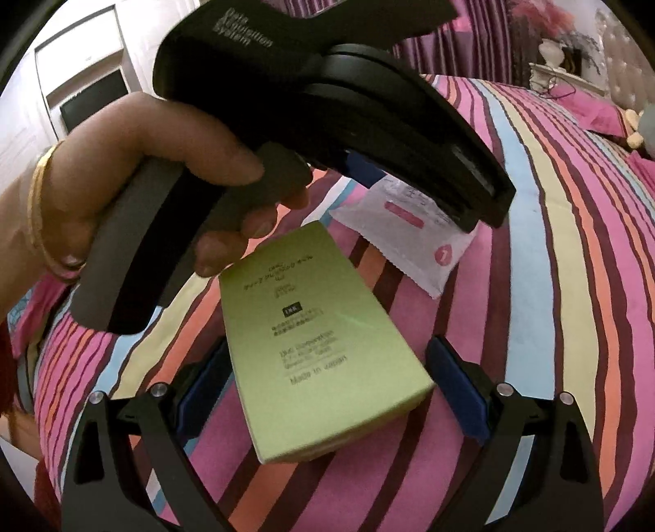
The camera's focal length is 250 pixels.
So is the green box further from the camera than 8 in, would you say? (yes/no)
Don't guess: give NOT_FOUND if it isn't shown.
No

